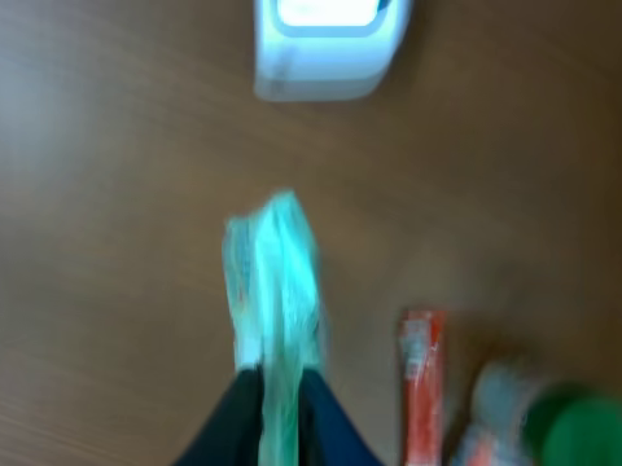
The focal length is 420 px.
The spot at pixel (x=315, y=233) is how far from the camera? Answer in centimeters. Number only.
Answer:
32.2
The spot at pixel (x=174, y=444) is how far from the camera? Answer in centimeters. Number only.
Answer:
31.3
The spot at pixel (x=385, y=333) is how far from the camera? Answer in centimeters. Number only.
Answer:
33.7
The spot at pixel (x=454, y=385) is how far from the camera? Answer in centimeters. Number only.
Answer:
35.0
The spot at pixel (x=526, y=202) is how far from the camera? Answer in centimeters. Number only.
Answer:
35.1
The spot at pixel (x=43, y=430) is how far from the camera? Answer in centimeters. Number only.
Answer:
29.6
